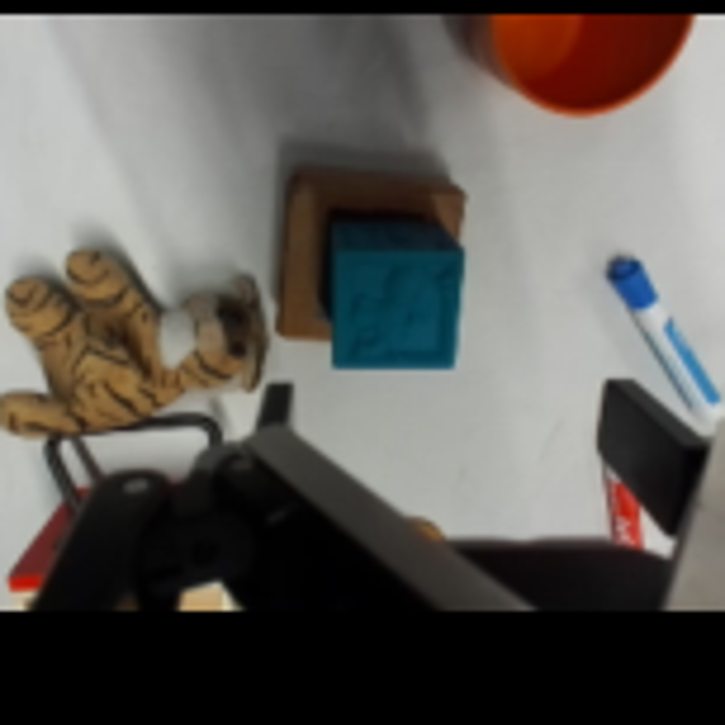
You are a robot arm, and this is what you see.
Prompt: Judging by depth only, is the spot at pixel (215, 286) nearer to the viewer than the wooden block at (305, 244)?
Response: No.

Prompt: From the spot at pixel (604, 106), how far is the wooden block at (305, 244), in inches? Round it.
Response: 6

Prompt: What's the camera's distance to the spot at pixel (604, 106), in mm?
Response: 228

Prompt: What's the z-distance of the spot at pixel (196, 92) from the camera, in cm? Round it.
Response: 28

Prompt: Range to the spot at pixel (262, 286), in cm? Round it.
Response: 33

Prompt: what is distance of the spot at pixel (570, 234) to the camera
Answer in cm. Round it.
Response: 33

